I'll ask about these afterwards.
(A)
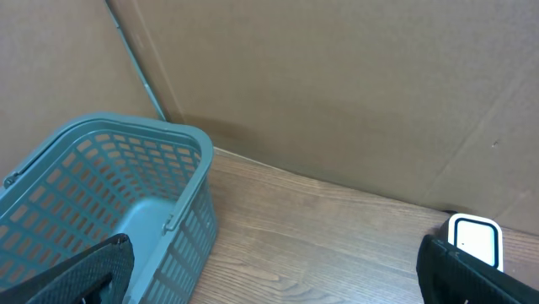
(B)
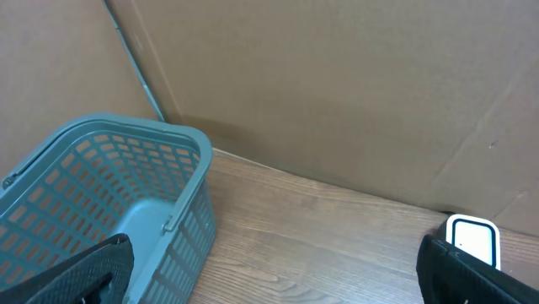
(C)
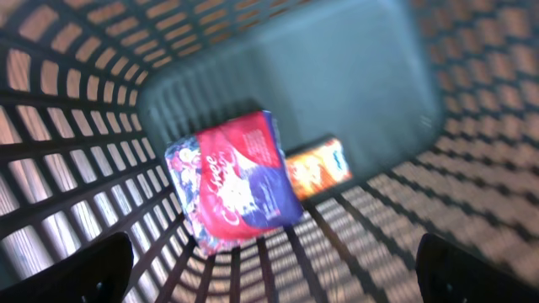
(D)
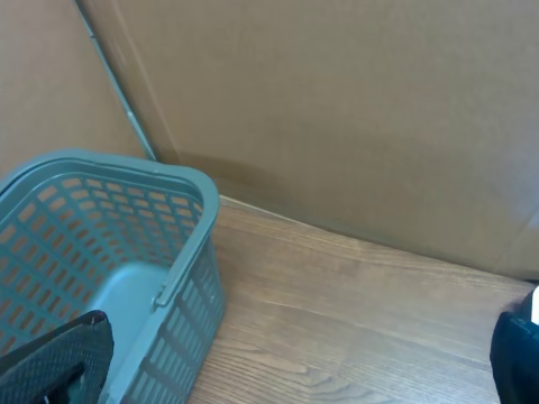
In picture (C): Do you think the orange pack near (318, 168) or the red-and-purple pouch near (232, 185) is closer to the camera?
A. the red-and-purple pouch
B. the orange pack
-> A. the red-and-purple pouch
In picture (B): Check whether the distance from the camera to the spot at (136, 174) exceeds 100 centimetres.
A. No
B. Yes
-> A. No
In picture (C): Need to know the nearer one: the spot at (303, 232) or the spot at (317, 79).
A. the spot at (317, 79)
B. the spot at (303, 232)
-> B. the spot at (303, 232)
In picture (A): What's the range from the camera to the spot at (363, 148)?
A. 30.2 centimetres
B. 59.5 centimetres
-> B. 59.5 centimetres
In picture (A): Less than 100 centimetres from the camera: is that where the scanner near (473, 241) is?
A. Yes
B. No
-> A. Yes
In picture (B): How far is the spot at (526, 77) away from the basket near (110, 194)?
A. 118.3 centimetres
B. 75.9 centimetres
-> B. 75.9 centimetres
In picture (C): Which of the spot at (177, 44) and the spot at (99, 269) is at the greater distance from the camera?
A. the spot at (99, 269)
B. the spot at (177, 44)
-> B. the spot at (177, 44)
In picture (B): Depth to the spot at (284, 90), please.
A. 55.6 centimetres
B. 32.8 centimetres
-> A. 55.6 centimetres
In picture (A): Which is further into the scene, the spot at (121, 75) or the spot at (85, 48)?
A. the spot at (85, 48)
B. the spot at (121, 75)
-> B. the spot at (121, 75)
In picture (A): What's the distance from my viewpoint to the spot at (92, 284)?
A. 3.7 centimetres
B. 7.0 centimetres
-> B. 7.0 centimetres
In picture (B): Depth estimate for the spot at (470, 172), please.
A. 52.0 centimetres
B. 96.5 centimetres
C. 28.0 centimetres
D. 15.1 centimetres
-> A. 52.0 centimetres
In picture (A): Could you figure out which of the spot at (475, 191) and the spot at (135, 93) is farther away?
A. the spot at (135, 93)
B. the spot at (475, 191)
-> A. the spot at (135, 93)
